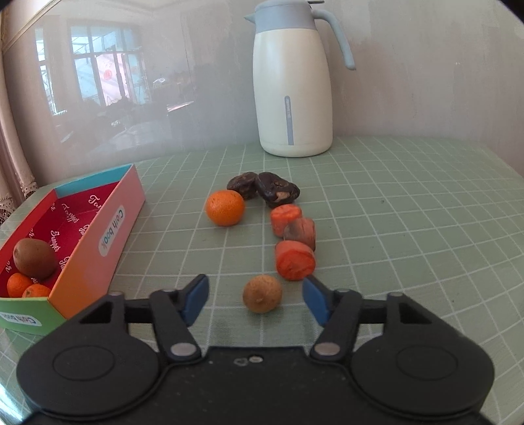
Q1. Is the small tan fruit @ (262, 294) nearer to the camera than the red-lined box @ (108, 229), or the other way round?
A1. The small tan fruit.

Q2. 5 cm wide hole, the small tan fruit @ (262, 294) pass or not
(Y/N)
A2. Y.

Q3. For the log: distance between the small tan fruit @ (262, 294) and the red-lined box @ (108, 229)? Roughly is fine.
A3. 7 in.

